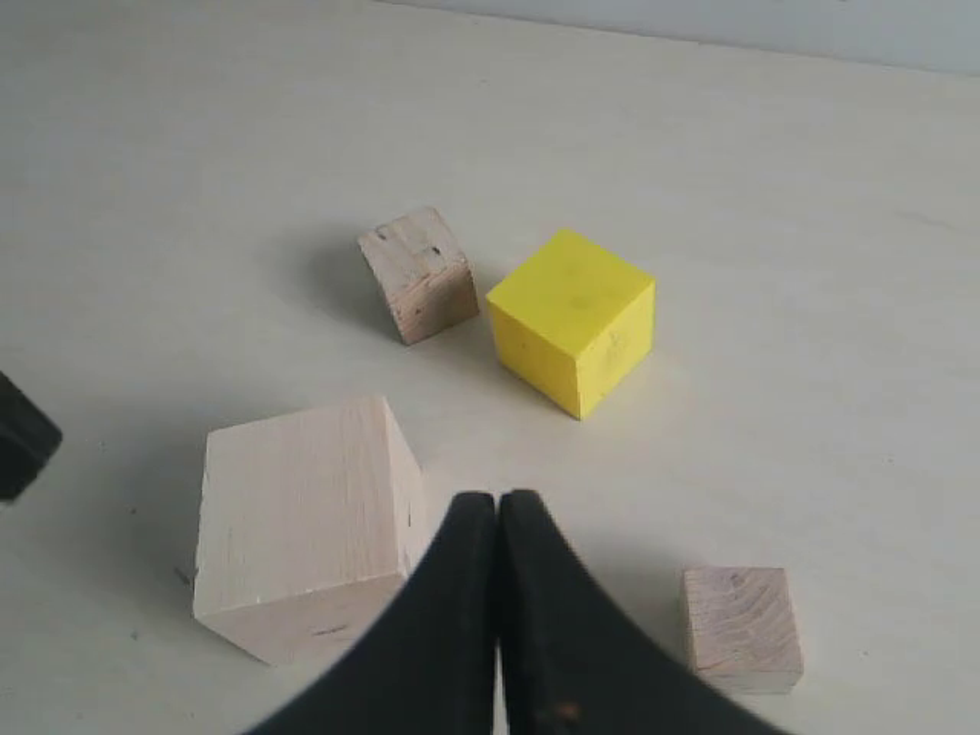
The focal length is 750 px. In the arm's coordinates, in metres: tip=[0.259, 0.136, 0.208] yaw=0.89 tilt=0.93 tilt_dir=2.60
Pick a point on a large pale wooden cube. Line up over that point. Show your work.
Large pale wooden cube: pixel (314, 536)
Going straight down, the gripper lands at: (577, 713)
Offset right in the picture ≈ -0.095 m
Offset up in the picture ≈ 0.053 m
Picture right, in the arm's axes = (cos(yaw), sin(yaw)) = (cos(0.89), sin(0.89)) = (0.629, 0.777)
Picture up, in the arm's axes = (-sin(yaw), cos(yaw)) = (-0.777, 0.629)
Move = offset right · picture right + offset up · picture up = -0.095 · (0.629, 0.777) + 0.053 · (-0.777, 0.629) = (-0.101, -0.040) m
Goal = tip + move = (0.259, 0.136) + (-0.101, -0.040) = (0.158, 0.096) m
Length of the move = √((-0.101)² + (-0.040)²) = 0.109 m
Already lined up (within 0.02 m)? 0.109 ≥ 0.02, so no
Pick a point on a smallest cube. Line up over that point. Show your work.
Smallest cube: pixel (743, 642)
Going straight down, the gripper lands at: (577, 713)
Offset right in the picture ≈ 0.064 m
Offset up in the picture ≈ 0.020 m
Picture right, in the arm's axes = (cos(yaw), sin(yaw)) = (cos(0.89), sin(0.89)) = (0.629, 0.777)
Picture up, in the arm's axes = (-sin(yaw), cos(yaw)) = (-0.777, 0.629)
Move = offset right · picture right + offset up · picture up = 0.064 · (0.629, 0.777) + 0.020 · (-0.777, 0.629) = (0.025, 0.062) m
Goal = tip + move = (0.259, 0.136) + (0.025, 0.062) = (0.284, 0.198) m
Length of the move = √(0.025² + 0.062²) = 0.067 m
Already lined up (within 0.02 m)? 0.067 ≥ 0.02, so no
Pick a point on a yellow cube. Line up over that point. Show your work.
Yellow cube: pixel (573, 313)
Going straight down, the gripper lands at: (577, 713)
Offset right in the picture ≈ 0.010 m
Offset up in the picture ≈ 0.166 m
Picture right, in the arm's axes = (cos(yaw), sin(yaw)) = (cos(0.89), sin(0.89)) = (0.629, 0.777)
Picture up, in the arm's axes = (-sin(yaw), cos(yaw)) = (-0.777, 0.629)
Move = offset right · picture right + offset up · picture up = 0.010 · (0.629, 0.777) + 0.166 · (-0.777, 0.629) = (-0.123, 0.112) m
Goal = tip + move = (0.259, 0.136) + (-0.123, 0.112) = (0.136, 0.248) m
Length of the move = √((-0.123)² + 0.112²) = 0.166 m
Already lined up (within 0.02 m)? 0.166 ≥ 0.02, so no
